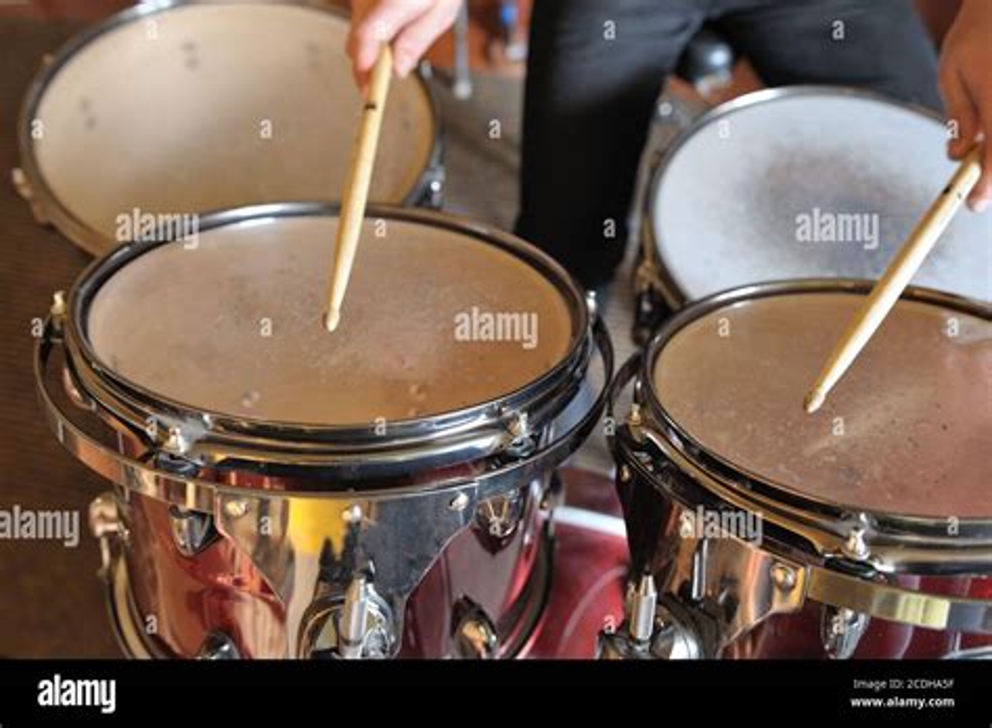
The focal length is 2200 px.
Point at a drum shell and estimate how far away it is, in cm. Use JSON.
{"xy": [262, 613], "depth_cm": 135.5}
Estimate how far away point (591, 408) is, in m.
1.370
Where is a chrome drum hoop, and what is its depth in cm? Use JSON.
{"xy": [310, 438], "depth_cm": 127.7}
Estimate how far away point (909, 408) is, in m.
1.373
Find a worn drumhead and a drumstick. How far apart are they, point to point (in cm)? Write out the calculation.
Worn drumhead: at (279, 333), depth ≈ 141.1 cm
Drumstick: at (358, 187), depth ≈ 140.6 cm
Gap in the image plane ≈ 10.7 cm
Depth gap = 141.1 - 140.6 = 0.5 cm
Total distance = √(gap in the image plane² + depth gap²) = √(10.7² + 0.5²) = 10.7 cm
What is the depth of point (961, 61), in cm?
141.2
